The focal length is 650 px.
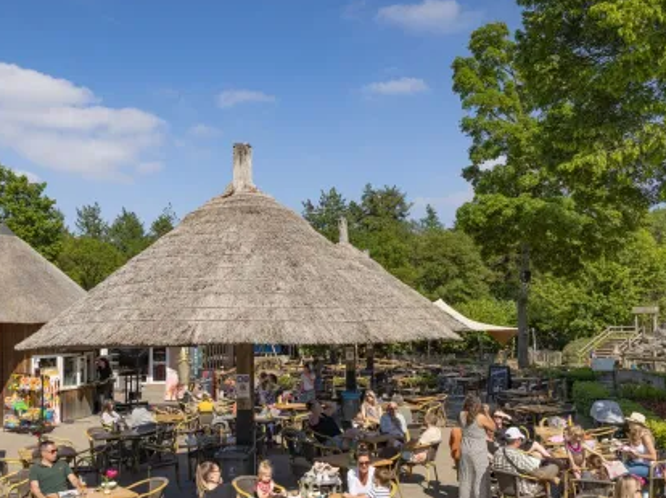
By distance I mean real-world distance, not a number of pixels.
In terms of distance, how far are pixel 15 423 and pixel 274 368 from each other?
14495mm

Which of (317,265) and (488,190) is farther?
(488,190)

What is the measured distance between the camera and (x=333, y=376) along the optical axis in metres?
26.2

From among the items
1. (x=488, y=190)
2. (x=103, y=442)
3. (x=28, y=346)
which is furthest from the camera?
(x=488, y=190)

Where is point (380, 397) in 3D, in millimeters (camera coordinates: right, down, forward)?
(1466, 4643, 20155)

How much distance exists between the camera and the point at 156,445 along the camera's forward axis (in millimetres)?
12350

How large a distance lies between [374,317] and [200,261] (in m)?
2.97

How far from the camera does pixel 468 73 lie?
91.2 feet

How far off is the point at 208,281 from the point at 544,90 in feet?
34.6

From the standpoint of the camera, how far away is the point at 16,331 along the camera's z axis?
18.3 metres

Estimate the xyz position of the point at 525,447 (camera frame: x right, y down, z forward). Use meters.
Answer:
(3.50, 3.64, 11.94)

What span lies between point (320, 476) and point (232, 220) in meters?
4.85

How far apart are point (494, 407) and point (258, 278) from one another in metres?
11.6

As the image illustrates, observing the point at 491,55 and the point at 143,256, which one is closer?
the point at 143,256

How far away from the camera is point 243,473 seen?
11.0 m

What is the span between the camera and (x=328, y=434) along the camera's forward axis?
39.5ft

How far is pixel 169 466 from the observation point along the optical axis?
1297cm

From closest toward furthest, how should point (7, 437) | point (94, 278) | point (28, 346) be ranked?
1. point (28, 346)
2. point (7, 437)
3. point (94, 278)

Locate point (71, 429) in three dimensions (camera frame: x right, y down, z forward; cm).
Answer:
(-732, 507, 1759)

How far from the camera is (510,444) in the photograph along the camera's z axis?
33.4 feet

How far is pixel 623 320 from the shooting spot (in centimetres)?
4212

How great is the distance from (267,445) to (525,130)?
686 inches
